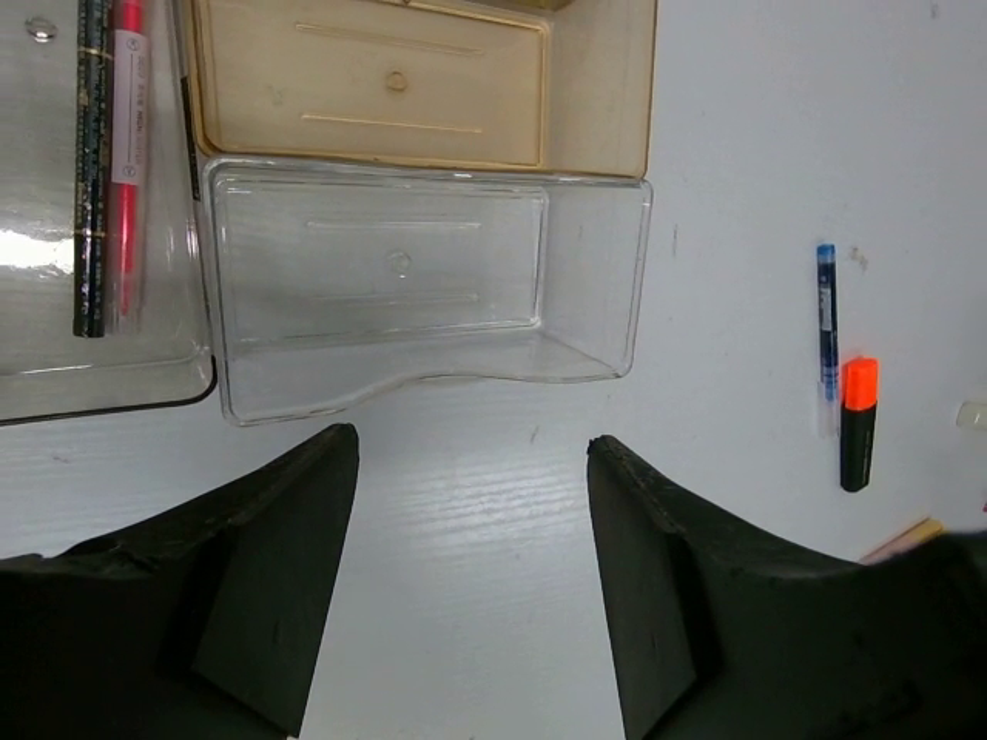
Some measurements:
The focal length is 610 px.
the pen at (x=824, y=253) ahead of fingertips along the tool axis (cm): 23
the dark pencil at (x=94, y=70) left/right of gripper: left
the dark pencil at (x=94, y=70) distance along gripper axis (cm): 12
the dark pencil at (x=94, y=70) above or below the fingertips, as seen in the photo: above
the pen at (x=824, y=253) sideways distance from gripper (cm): right 22
